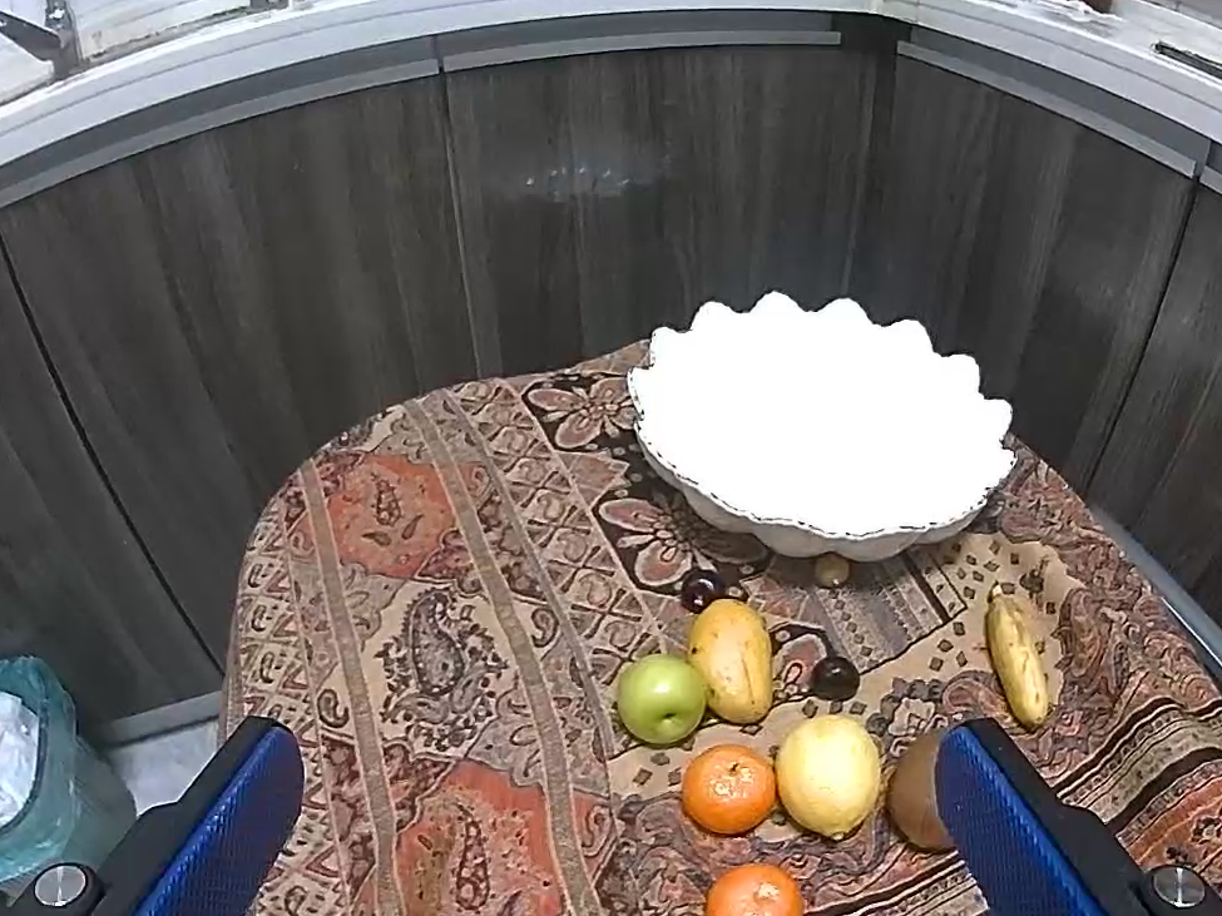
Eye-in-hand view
### open gripper how much for the green apple seen at [661, 697], in m? Number only.
0.051

### width of the mango seen at [732, 659], in m? Number only.
0.046

### In this image, which is closer: the small banana seen at [1018, 676] or the white scalloped bowl seen at [824, 437]?
small banana

### Which is nearer to us in this shot, the patterned cloth seen at [429, 657] or the lemon seen at [826, 776]?
lemon

### Work out which of the curved white counter seen at [504, 18] and the green apple seen at [661, 697] is closer to the camera.
green apple

